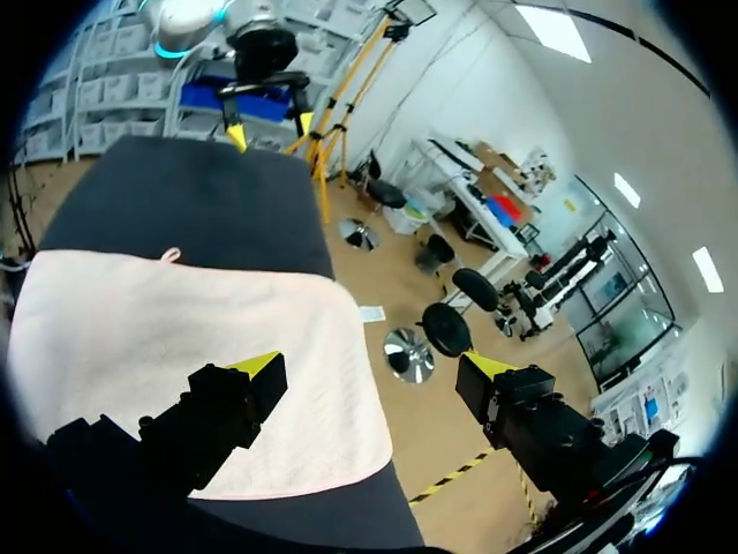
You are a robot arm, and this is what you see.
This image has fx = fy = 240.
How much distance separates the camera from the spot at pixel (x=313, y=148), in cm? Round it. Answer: 155cm.
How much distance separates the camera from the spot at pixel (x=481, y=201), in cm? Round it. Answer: 167cm.
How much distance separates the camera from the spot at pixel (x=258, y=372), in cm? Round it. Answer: 9cm.
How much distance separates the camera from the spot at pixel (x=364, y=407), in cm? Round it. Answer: 32cm.
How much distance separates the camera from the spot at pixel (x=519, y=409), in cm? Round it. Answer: 6cm.
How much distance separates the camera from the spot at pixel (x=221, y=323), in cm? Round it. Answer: 29cm.
